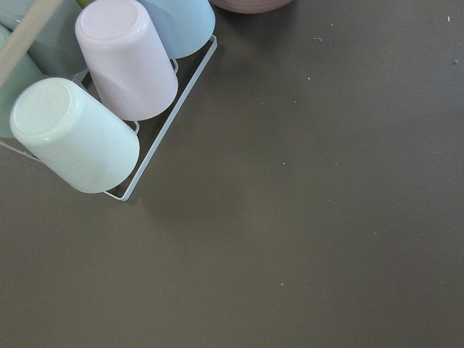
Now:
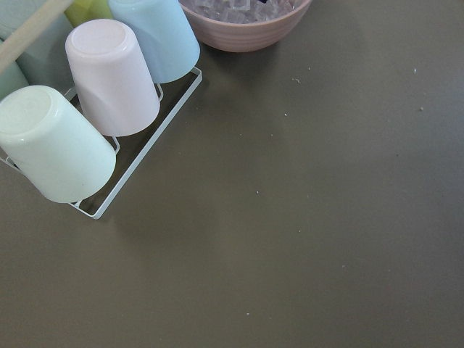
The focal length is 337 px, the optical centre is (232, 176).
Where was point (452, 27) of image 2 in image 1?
out of view
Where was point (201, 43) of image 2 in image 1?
[215, 7]
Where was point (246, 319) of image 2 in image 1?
[279, 290]
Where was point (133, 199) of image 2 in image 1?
[158, 178]
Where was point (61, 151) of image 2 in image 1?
[86, 145]
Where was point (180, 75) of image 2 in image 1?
[196, 48]
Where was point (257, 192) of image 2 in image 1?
[282, 164]
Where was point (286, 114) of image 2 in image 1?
[309, 78]
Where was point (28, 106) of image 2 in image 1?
[47, 102]
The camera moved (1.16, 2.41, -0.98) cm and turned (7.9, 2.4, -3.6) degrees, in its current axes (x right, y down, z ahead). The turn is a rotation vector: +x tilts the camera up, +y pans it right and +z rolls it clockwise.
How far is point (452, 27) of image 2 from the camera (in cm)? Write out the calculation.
Match in image 1: out of view, so can't triangulate
Depth by eye ~ 49.5 cm
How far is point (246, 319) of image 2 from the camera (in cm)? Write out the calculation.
Match in image 1: (279, 290)
Lens distortion: small
Without the rotation = (279, 290) rotated by (-7.9, -2.4, 3.6) degrees = (258, 346)
Disparity in y = 346 - 319 = 27 px
Pixels from centre = 346 - 176 = 170 px
Depth = (focal length * move down - pixels from centre * move ahead) / disparity = (337 * 2.41 - 170 * (-0.98)) / 27 = (812.17 - (-166.6)) / 27 = 978.77 / 27 = 36.3 cm
